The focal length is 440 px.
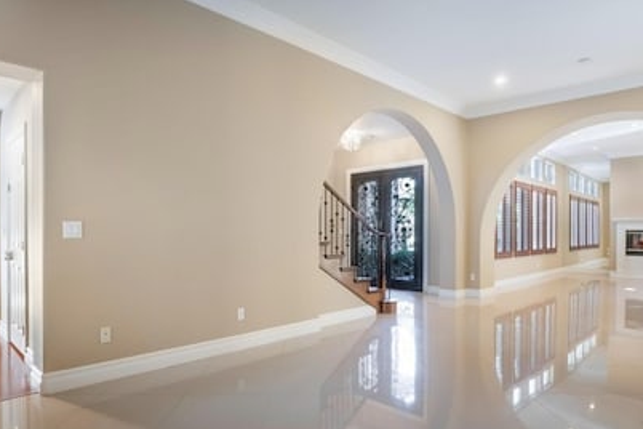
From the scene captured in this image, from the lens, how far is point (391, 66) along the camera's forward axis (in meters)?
6.49

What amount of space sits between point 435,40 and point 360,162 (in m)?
4.81

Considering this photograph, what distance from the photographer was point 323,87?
221 inches

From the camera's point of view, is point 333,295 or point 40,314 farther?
point 333,295

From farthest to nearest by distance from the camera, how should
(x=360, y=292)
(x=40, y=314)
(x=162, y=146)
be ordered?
1. (x=360, y=292)
2. (x=162, y=146)
3. (x=40, y=314)

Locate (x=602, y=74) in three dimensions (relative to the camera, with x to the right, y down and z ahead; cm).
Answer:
(428, -212, 690)

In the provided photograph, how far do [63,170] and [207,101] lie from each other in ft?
4.98

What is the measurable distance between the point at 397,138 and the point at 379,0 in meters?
5.09

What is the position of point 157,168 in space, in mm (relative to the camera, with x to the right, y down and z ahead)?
(-1488, -402, 3931)

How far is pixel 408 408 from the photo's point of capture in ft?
9.82

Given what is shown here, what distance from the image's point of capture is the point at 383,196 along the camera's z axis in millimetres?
9836

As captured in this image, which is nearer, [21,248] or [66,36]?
[66,36]

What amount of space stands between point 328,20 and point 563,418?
14.6 ft

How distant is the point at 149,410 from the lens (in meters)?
2.94

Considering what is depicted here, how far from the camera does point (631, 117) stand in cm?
722

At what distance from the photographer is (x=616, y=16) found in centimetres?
510

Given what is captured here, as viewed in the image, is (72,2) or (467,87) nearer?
(72,2)

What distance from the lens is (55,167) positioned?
3.35 meters

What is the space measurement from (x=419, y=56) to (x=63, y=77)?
4.47 metres

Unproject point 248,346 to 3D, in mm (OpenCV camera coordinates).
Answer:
(-781, 1413, 4546)

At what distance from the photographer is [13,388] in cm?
336

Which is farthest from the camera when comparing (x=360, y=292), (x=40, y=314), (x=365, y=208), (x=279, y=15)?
(x=365, y=208)

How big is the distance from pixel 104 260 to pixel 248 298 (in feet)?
5.11
